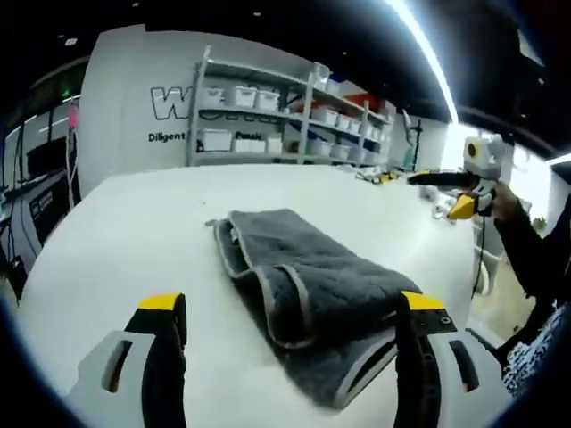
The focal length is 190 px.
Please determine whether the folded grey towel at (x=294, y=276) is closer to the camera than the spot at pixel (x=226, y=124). Yes
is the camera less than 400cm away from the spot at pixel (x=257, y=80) Yes
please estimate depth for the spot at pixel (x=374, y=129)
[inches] Roughly 141.4in from the viewpoint.
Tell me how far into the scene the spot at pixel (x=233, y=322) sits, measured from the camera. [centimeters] 17.5cm, roughly.
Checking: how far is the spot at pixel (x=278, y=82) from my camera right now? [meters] About 2.262m from the camera.
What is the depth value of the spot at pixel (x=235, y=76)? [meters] 2.021m.
